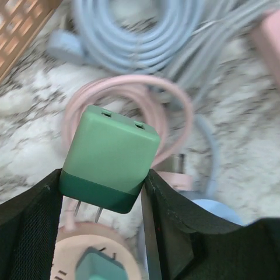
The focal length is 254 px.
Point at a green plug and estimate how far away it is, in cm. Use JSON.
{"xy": [110, 153], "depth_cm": 11.7}
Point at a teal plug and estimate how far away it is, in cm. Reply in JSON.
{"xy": [96, 265], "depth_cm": 19.8}
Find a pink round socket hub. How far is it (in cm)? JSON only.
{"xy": [65, 256], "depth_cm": 22.4}
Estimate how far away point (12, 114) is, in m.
0.238
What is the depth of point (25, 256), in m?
0.076
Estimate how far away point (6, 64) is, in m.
0.224
